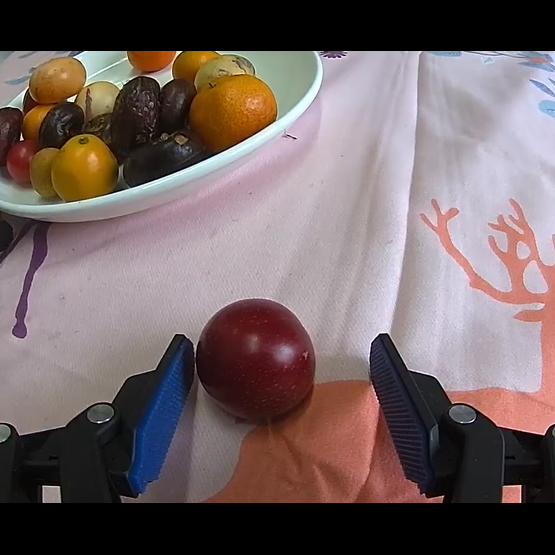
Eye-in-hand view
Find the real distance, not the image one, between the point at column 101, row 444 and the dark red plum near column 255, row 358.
About 5 centimetres apart.
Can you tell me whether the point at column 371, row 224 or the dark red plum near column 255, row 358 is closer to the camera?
The dark red plum near column 255, row 358 is closest.
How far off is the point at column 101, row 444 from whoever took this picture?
Approximately 7 centimetres.
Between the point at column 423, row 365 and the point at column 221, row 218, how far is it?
~11 centimetres
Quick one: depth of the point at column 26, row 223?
Depth: 19 centimetres.
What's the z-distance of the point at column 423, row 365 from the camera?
13 centimetres from the camera.
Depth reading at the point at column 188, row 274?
It's about 16 centimetres away.
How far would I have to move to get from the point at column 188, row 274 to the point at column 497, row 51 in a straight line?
38 centimetres or so.
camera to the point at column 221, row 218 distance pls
Around 18 centimetres.
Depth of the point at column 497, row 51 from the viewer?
Looks like 29 centimetres.
